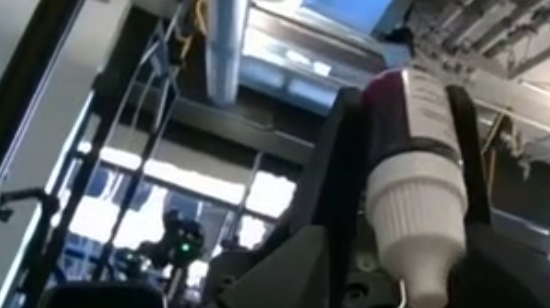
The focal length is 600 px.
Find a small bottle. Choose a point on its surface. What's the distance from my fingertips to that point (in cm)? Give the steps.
Where the fingertips would meet: at (408, 257), depth ≈ 10.9 cm
Small bottle: at (418, 201), depth ≈ 10.1 cm
Forward = object depth - fingertip depth = 10.1 - 10.9 = -0.8 cm
Right of the fingertips ≈ 0.1 cm
Down from the fingertips ≈ -1.1 cm
Distance = √(forward² + right² + down²) = √((-0.8)² + 0.1² + (-1.1)²) = 1.4 cm
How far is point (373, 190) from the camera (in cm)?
10.6
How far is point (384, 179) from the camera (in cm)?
10.5
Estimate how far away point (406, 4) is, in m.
3.457
